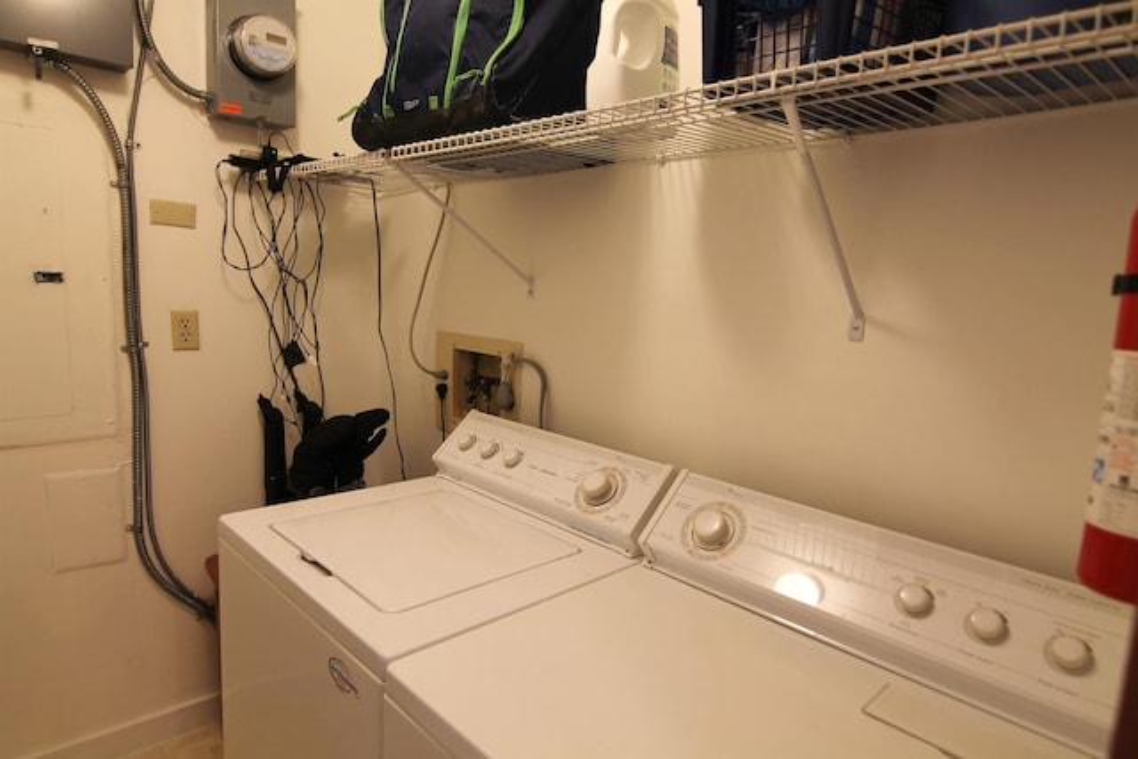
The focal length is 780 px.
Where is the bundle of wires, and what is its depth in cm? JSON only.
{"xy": [280, 271], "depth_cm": 182.9}
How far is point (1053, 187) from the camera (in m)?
0.947
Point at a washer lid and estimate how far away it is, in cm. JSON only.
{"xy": [422, 546], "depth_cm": 118.8}
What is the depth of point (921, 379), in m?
1.055
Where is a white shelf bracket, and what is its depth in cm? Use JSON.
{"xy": [827, 219], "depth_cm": 106.0}
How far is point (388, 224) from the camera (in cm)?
196.1
